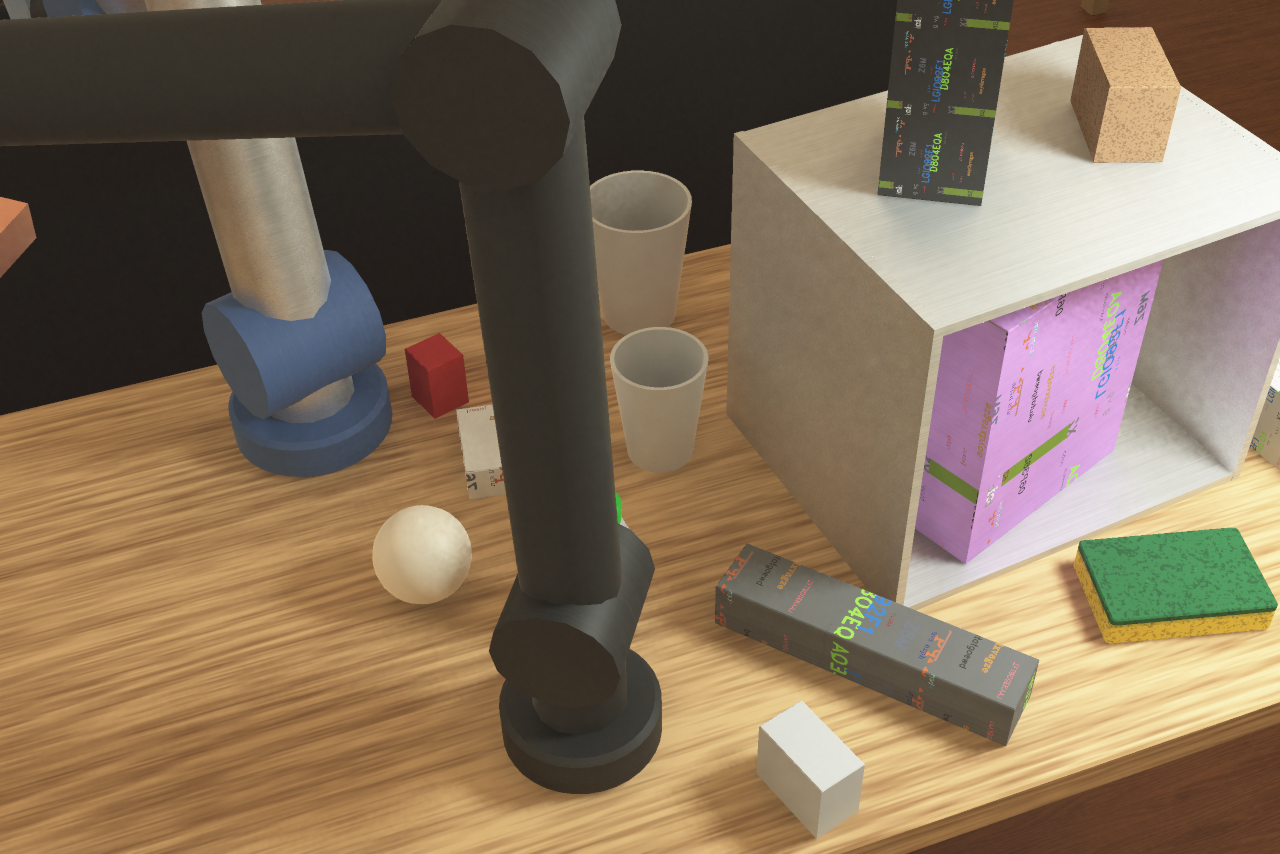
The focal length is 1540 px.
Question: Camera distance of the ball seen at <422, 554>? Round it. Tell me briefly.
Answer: The camera is 101 centimeters from the ball seen at <422, 554>.

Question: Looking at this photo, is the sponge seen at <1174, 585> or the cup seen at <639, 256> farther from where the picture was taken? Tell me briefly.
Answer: My answer is the cup.

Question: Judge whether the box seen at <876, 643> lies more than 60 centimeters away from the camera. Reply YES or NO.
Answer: YES

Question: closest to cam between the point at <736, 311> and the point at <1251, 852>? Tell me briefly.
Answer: The point at <736, 311> is closest.

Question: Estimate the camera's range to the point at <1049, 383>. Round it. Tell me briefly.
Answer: I'd say 100 centimeters.

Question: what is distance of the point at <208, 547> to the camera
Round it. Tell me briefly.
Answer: Roughly 110 centimeters.

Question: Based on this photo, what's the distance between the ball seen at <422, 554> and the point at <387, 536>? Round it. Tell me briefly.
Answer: That's roughly 3 centimeters.

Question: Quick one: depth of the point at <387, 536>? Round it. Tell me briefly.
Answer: Looks like 102 centimeters.

